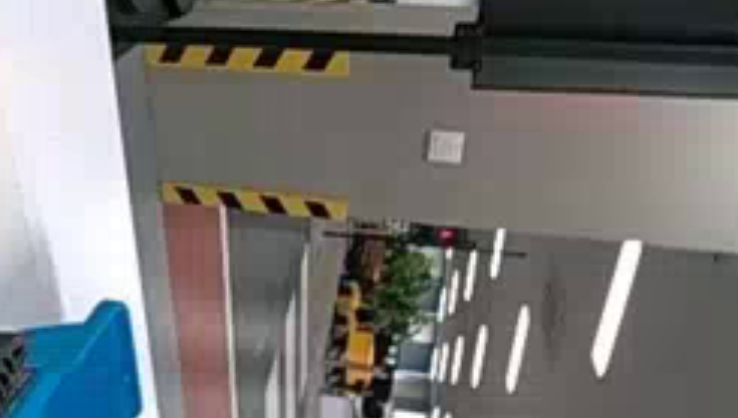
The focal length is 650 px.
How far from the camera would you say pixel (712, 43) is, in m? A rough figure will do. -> Approximately 1.6 meters.
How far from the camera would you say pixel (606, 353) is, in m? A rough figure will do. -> Approximately 5.2 meters.
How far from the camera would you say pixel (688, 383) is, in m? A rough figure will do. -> Approximately 4.1 meters.
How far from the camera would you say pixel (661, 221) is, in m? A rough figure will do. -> Approximately 2.6 meters.
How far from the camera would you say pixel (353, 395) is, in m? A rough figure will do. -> Approximately 9.0 meters.
